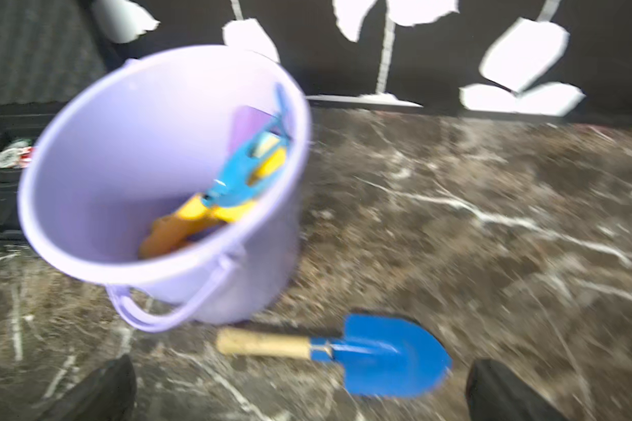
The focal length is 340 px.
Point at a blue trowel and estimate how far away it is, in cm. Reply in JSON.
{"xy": [395, 360], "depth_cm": 30.7}
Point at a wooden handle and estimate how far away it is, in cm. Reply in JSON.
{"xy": [235, 341], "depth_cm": 32.0}
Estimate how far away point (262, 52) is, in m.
0.514
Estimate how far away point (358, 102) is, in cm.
53.7
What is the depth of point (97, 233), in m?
0.289
